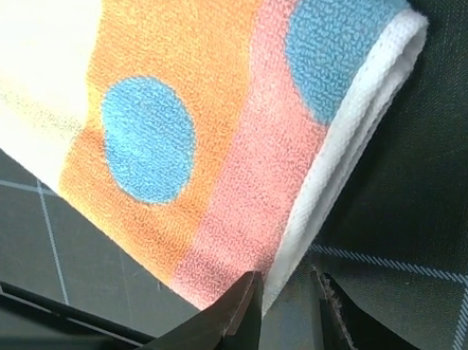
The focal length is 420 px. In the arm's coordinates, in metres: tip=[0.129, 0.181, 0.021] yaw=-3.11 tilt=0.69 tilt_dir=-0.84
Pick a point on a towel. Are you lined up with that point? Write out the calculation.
Towel: at (200, 114)
Spot straight below the gripper: (285, 285)
Offset right in the image: about -0.030 m
Offset up in the image: about 0.058 m
Image right, in the arm's axes = (cos(yaw), sin(yaw)) = (cos(-3.11), sin(-3.11)) = (-1.000, -0.032)
Image up, in the arm's axes = (-sin(yaw), cos(yaw)) = (0.032, -1.000)
Move = offset right * image right + offset up * image up = -0.030 * (-1.000, -0.032) + 0.058 * (0.032, -1.000) = (0.032, -0.057) m
Goal = tip + move = (0.129, 0.181) + (0.032, -0.057) = (0.161, 0.124) m
Length of the move = sqrt(0.032^2 + (-0.057)^2) = 0.065 m
Lined up (within 0.02 m)? 0.065 >= 0.02, so no
